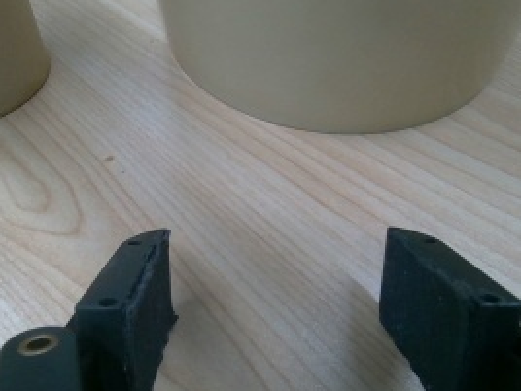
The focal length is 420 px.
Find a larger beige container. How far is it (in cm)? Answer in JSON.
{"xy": [325, 63], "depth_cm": 11.8}
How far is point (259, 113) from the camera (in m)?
0.141
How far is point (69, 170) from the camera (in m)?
0.132
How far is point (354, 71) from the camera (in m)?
0.119
